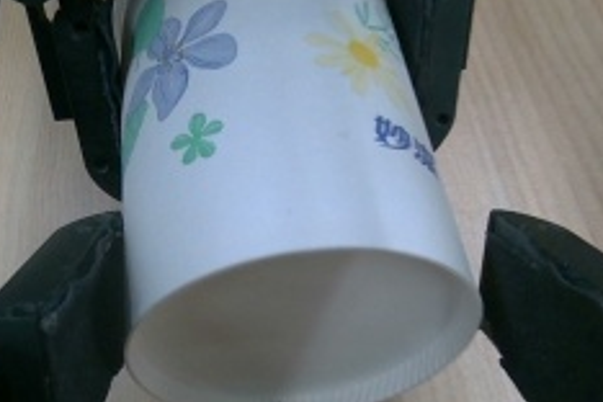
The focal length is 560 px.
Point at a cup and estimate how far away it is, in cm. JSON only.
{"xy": [307, 300], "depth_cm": 7.4}
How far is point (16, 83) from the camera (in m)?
0.220
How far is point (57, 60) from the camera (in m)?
0.111
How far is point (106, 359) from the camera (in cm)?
7.7
